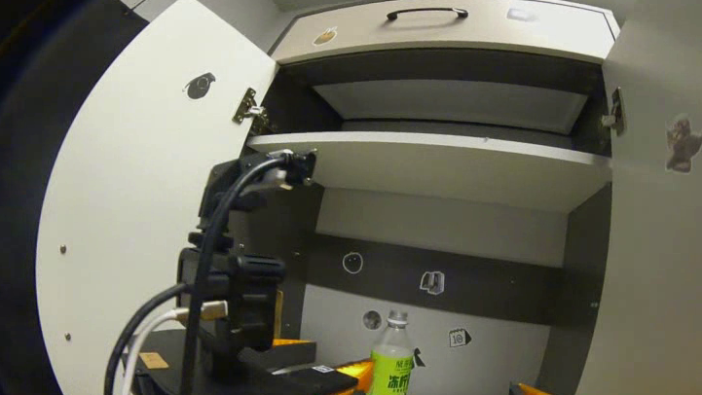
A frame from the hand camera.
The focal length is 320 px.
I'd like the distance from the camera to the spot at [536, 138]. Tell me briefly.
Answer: Roughly 52.7 cm.
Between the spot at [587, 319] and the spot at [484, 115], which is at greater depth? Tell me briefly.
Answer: The more distant is the spot at [484, 115].
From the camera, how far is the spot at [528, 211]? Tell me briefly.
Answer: The spot at [528, 211] sits about 47.1 cm away.
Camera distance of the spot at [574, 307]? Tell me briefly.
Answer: Estimated at 28.9 cm.
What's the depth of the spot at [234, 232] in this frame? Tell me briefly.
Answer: 44.4 cm or so.
